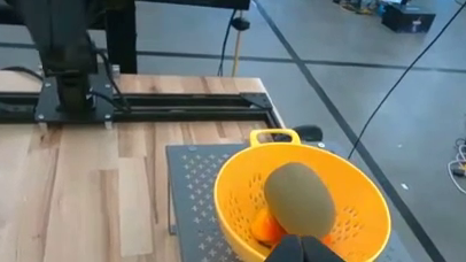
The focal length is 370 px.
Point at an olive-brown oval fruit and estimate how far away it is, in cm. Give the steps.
Position in the image: (301, 201)
Edges: (271, 172), (330, 231)
Span in pixels = √((330 - 271)² + (231 - 172)²) = 83 px
Physical span ≈ 7.1 cm
Distance from the camera = focal length × physical span / span in pixels = 370 × 7.1 / 83 = 31.7 cm
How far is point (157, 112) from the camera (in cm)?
73.2
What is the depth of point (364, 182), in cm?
35.3
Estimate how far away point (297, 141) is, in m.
0.38
